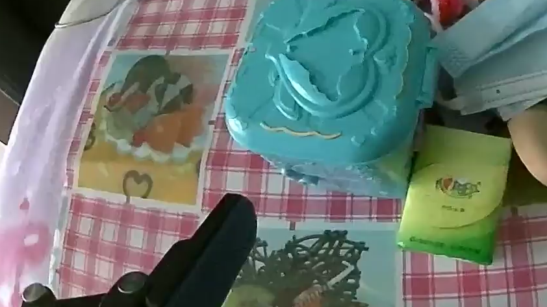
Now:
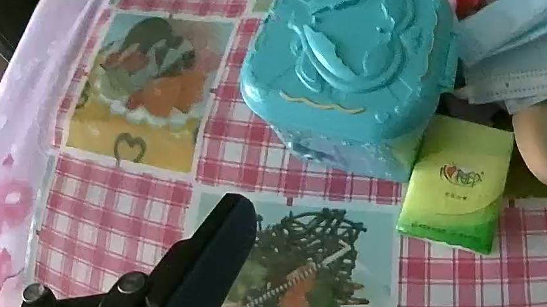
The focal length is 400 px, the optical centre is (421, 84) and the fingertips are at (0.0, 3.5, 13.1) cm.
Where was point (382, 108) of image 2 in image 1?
[359, 130]
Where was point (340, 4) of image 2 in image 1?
[312, 30]
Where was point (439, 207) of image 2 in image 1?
[436, 220]
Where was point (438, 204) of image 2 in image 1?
[435, 217]
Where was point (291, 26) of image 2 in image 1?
[268, 57]
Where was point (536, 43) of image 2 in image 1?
[522, 45]
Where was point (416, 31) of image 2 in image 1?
[390, 49]
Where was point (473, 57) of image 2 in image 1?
[458, 67]
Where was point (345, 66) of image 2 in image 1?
[320, 92]
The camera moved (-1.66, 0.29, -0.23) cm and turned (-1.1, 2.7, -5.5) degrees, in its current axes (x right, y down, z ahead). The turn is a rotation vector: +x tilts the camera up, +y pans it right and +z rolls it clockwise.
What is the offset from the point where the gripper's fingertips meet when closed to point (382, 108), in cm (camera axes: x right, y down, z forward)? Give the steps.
In image 1: (359, 130)
Lens distortion: small
With the camera's turn undone = (359, 130) rotated by (1.1, -2.7, 5.5) degrees = (336, 116)
Disparity in x = 336 - 382 = -46 px
Pixels from centre = 336 - 421 = -85 px
Depth = (focal length * move right - pixels from centre * move ahead) / disparity = (400 * (-1.66) - (-85) * (-0.23)) / (-46) = (-664 - 19.55) / (-46) = -683.55 / (-46) = 14.9 cm
Right of the camera = (x - centre x) * depth / focal length = (382 - 421) * 14.9 / 400 = -1.5 cm
Down from the camera = (y - centre y) * depth / focal length = (108 - 84) * 14.9 / 400 = 0.9 cm
Offset = (right, down, depth) - fingertips = (-1.5, 0.9, 14.9) - (0.0, 3.5, 13.1) = (-1.5, -2.6, 1.8) cm
Would the fingertips close on that exact spot? no
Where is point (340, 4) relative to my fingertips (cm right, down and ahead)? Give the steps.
In image 1: (312, 30)
Lens distortion: small
With the camera's turn undone = (312, 30) rotated by (1.1, -2.7, 5.5) degrees = (297, 10)
Disparity in x = 297 - 340 = -43 px
Pixels from centre = 297 - 421 = -124 px
Depth = (focal length * move right - pixels from centre * move ahead) / disparity = (400 * (-1.66) - (-124) * (-0.23)) / (-43) = (-664 - 28.52) / (-43) = -692.52 / (-43) = 16.1 cm
Right of the camera ≈ -3.4 cm
Down from the camera ≈ -3.3 cm
Offset = (right, down, depth) - fingertips = (-3.4, -3.3, 16.1) - (0.0, 3.5, 13.1) = (-3.4, -6.8, 3.0) cm
Would the fingertips close on that exact spot? no
